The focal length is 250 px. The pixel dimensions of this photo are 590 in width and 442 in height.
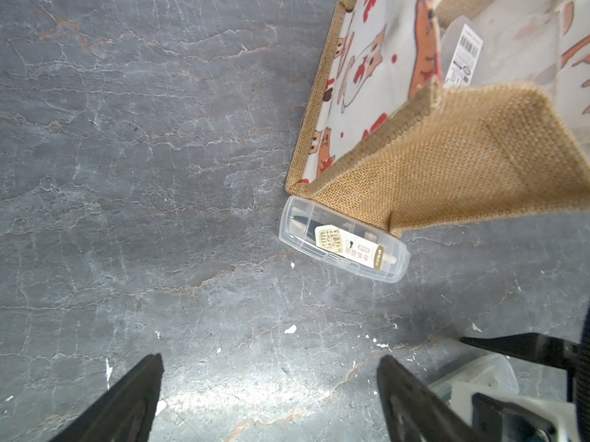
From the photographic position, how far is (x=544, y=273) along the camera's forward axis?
0.353 meters

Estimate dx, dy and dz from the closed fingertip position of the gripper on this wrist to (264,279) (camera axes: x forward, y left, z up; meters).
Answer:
(0.125, 0.018, 0.002)

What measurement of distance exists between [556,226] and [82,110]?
560mm

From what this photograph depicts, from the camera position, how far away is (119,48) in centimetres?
19.8

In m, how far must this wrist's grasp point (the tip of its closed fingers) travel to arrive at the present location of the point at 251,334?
0.125

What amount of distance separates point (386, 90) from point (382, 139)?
0.025 m

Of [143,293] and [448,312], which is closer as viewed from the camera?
[143,293]

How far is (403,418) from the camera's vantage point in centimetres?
8.2

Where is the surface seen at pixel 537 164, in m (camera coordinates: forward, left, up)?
(0.150, -0.131, 0.029)

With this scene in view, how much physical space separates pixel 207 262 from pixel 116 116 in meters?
0.136

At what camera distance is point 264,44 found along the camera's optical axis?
0.249m

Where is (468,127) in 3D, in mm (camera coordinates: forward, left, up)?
(162, -103, 53)

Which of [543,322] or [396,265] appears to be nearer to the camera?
[396,265]

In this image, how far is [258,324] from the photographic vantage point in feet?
0.697

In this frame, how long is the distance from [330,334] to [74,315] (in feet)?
0.687

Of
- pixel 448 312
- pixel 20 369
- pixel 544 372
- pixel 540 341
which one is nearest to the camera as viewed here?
pixel 20 369

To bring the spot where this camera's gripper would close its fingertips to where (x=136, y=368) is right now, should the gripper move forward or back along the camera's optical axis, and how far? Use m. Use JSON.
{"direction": "back", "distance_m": 0.017}

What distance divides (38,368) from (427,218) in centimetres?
31.4

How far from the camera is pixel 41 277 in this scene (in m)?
0.161

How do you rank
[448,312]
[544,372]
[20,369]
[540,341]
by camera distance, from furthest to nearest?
1. [544,372]
2. [448,312]
3. [540,341]
4. [20,369]

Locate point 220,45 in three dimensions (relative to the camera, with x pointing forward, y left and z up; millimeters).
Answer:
(232, 72, 157)

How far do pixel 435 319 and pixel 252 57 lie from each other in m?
0.318

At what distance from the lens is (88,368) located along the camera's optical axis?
0.165 m

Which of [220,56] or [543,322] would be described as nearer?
[220,56]

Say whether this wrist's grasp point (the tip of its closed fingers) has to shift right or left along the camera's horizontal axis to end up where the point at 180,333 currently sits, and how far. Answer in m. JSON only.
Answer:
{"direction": "left", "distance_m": 0.082}

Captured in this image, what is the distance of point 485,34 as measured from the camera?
0.829 ft

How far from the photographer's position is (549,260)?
35.9 cm
